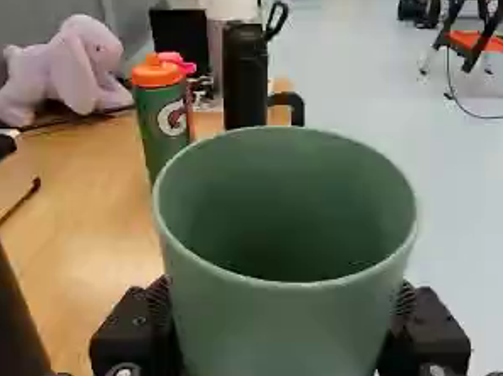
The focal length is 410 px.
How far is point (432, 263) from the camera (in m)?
1.521
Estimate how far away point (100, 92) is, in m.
0.888
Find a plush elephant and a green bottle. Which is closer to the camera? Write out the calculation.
Plush elephant: pixel (70, 70), depth ≈ 81.7 cm
Green bottle: pixel (163, 112), depth ≈ 57.5 cm
Depths: 57.5 < 81.7
Closer: green bottle
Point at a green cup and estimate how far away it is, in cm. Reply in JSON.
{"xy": [288, 226], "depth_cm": 17.0}
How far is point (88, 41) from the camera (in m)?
0.826
